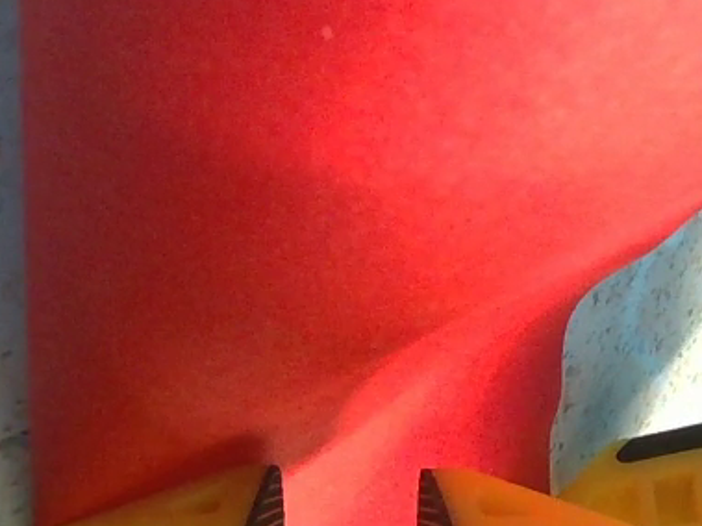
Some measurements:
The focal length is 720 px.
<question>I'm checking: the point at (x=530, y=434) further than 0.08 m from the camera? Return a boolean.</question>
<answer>true</answer>
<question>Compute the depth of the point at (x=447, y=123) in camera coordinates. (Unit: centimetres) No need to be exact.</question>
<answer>That's 9 cm.</answer>
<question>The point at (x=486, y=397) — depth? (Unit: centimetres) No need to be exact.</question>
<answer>12 cm, roughly.</answer>
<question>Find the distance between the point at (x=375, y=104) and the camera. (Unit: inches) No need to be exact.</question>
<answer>Estimated at 3 in.</answer>
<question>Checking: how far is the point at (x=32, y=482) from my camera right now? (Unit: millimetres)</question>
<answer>Roughly 72 mm from the viewpoint.</answer>
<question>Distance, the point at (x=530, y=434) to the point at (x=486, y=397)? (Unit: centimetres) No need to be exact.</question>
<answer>Roughly 2 cm in a straight line.</answer>
